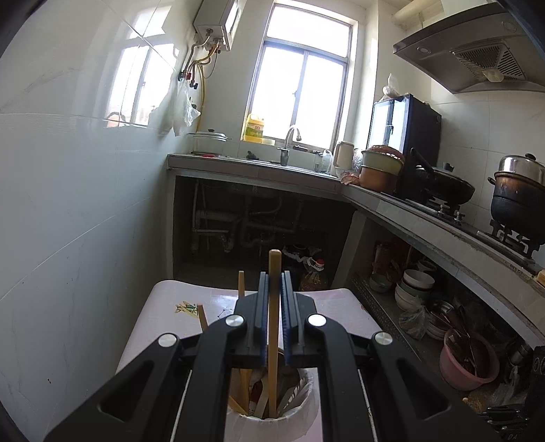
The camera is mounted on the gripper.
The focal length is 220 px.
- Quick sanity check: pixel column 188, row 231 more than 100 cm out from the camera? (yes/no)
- yes
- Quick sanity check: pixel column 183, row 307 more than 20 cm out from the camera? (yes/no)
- yes
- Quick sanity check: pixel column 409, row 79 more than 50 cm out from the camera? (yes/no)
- yes
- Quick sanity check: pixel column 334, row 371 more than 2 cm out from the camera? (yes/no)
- yes
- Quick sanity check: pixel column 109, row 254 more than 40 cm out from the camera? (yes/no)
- yes
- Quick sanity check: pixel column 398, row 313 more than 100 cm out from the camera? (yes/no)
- no
